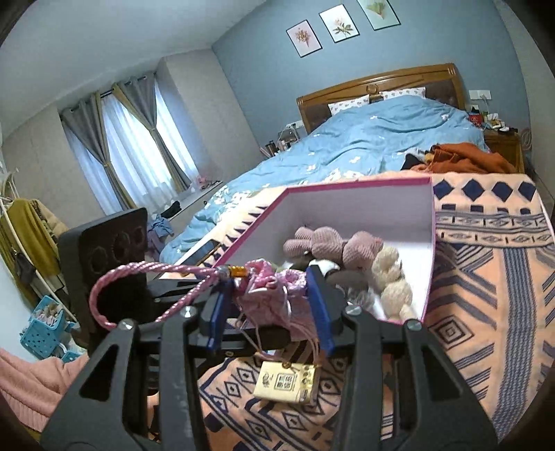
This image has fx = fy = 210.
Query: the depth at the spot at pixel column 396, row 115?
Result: 125.2cm
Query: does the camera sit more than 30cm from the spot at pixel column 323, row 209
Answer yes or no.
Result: yes
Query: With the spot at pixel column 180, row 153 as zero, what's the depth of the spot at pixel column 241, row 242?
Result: -227.4cm
